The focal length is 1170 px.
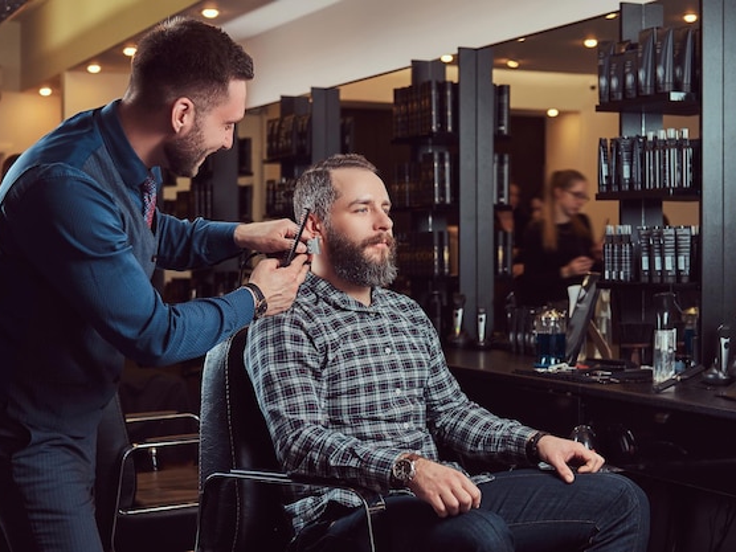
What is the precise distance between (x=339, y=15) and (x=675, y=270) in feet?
12.9

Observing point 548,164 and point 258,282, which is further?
point 548,164

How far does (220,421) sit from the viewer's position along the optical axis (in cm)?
272

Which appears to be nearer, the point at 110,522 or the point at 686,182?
the point at 110,522

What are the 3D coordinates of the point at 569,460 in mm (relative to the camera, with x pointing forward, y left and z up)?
(2621, -453, -413)

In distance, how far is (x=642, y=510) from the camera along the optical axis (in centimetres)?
256

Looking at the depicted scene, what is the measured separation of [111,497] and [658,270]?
6.90 feet

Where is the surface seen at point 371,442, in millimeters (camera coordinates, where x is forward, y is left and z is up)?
(2715, -8, -388)

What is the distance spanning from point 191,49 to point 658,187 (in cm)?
258

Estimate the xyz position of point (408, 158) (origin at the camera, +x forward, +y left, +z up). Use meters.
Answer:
(8.00, -0.28, 0.81)

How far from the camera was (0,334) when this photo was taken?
6.66 feet

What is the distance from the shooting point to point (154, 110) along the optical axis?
6.88 feet

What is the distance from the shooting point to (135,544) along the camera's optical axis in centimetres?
347

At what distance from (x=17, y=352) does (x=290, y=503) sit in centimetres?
87

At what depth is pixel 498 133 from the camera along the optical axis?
556 cm

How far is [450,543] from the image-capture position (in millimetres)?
2343

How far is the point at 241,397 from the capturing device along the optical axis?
2704mm

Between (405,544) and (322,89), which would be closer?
(405,544)

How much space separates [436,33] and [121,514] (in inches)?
148

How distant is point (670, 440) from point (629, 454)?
0.18 metres

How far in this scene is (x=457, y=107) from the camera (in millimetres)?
5547

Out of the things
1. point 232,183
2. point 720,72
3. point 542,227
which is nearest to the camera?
point 720,72

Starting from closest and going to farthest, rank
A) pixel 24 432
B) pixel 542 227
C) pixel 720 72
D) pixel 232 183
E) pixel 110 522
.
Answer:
pixel 24 432 < pixel 110 522 < pixel 720 72 < pixel 542 227 < pixel 232 183
